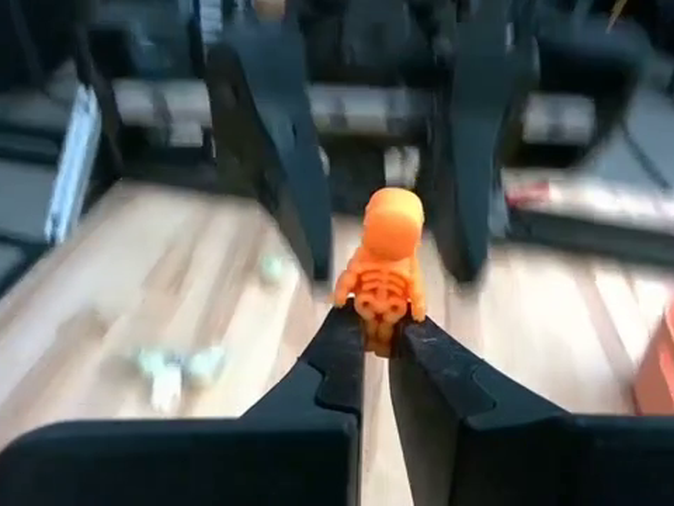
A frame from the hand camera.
which is nearer, the orange skeleton at [382, 267] or the point at [546, 259]
=> The orange skeleton at [382, 267].
which is nearer, the point at [656, 311] or the point at [670, 135]
=> The point at [656, 311].
which is nearer, the point at [25, 65] or the point at [305, 239]
=> The point at [305, 239].
which is nearer, the point at [7, 331] or the point at [400, 309]
=> The point at [400, 309].
How long would a straight line from the orange skeleton at [382, 267] to the point at [546, 259] be, in centimeters?
=> Approximately 45.9 centimetres.
how far between the point at [400, 309] and the point at [7, 331]
In centimeters, please.
=> Approximately 38.0 centimetres.
